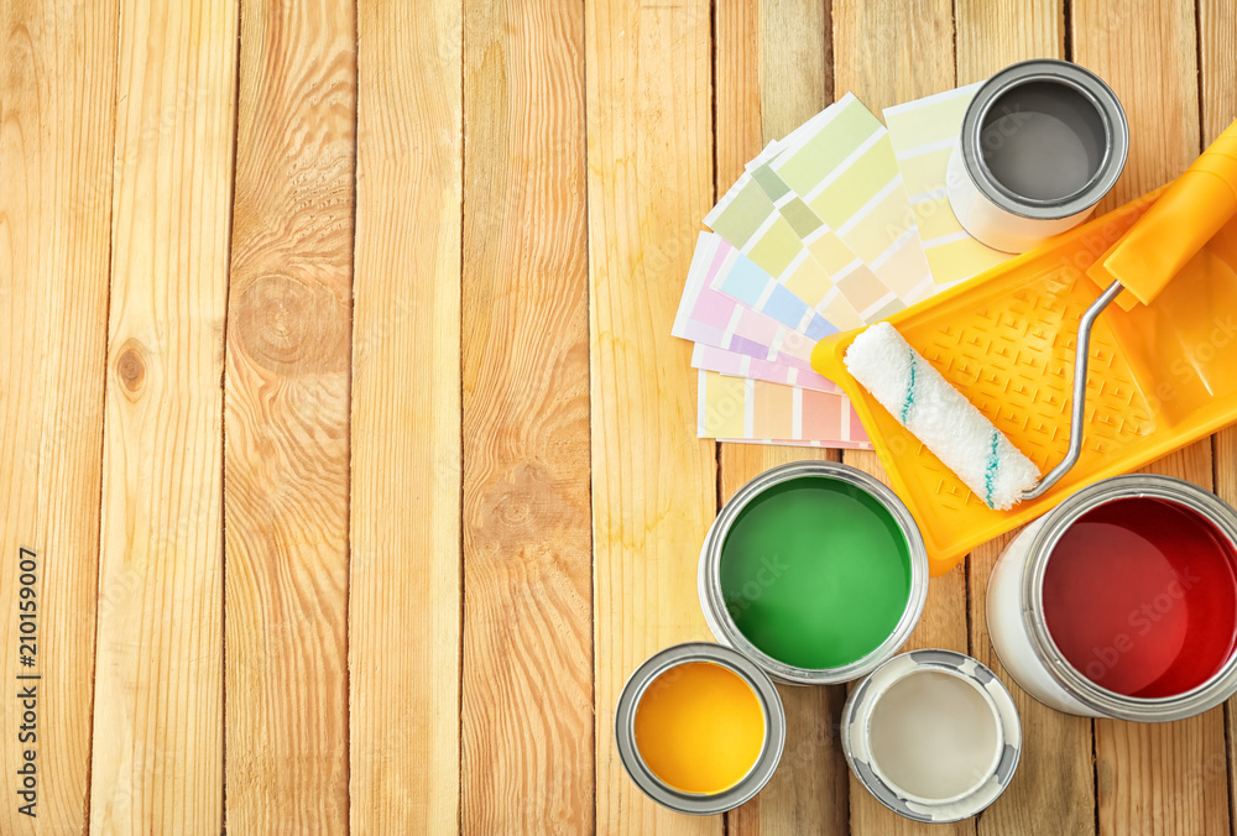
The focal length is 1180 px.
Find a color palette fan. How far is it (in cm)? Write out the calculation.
Position in the image: (820, 265)
Opposite edges: (704, 435), (971, 84)
Span in the image = √((971 - 704)² + (435 - 84)²) = 441 px
Actual span ≈ 23.0 cm
Distance = focal length · actual span / span in the image = 1180 · 23.0 / 441 = 61.5 cm
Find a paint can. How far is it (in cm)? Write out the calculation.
Position in the image: (813, 573)
Opposite edges: (699, 573), (927, 575)
Span in the image = √((927 - 699)² + (575 - 573)²) = 228 px
Actual span ≈ 10.8 cm
Distance = focal length · actual span / span in the image = 1180 · 10.8 / 228 = 55.9 cm
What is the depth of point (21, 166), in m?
0.653
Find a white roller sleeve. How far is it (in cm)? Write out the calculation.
Position in the image: (940, 417)
Opposite edges: (856, 338), (1019, 494)
Span in the image = √((1019 - 856)² + (494 - 338)²) = 226 px
Actual span ≈ 10.7 cm
Distance = focal length · actual span / span in the image = 1180 · 10.7 / 226 = 55.9 cm
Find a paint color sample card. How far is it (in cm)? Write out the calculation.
Position in the image: (857, 192)
Opposite edges: (813, 118), (922, 296)
Span in the image = √((922 - 813)² + (296 - 118)²) = 209 px
Actual span ≈ 10.9 cm
Distance = focal length · actual span / span in the image = 1180 · 10.9 / 209 = 61.5 cm
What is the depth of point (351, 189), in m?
0.641
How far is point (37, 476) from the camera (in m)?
0.638
